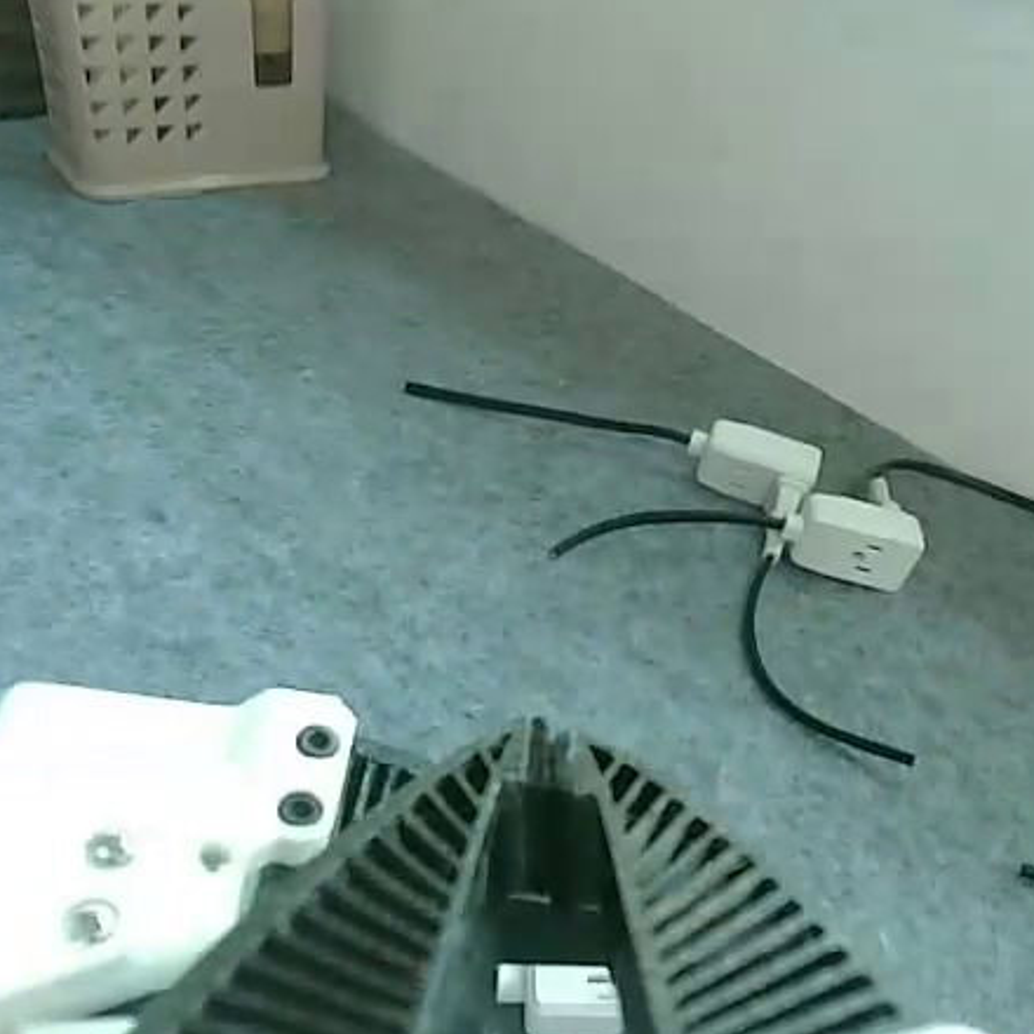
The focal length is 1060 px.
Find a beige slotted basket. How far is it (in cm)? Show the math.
Location: (182, 69)
Endpoints: (45, 87), (322, 82)
Span in pixels = sqrt((322 - 45)**2 + (87 - 82)**2) = 277 px
Actual span ~ 15.5 cm
Distance from the camera = focal length * actual span / span in pixels = 1060 * 15.5 / 277 = 59.3 cm
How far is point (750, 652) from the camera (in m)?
0.414
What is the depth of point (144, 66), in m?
0.589
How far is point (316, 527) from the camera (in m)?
0.426
